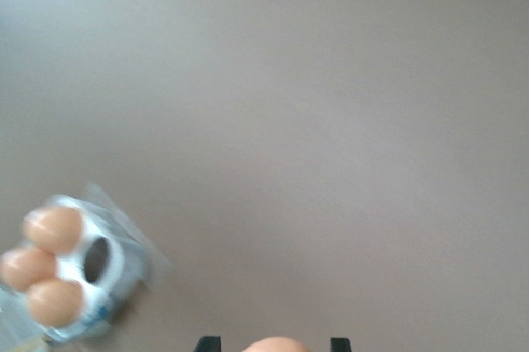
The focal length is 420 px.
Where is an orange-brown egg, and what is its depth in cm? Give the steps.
Position in the image: (23, 266)
Edge pixels: (1, 277), (49, 254)
Span in the image = √((49 − 1)² + (277 − 254)²) = 53 px
Real span ≈ 4.4 cm
Depth = focal length × real span / span in the image = 420 × 4.4 / 53 = 34.9 cm
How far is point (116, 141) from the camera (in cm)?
40.7
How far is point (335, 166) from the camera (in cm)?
31.4
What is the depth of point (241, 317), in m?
0.319
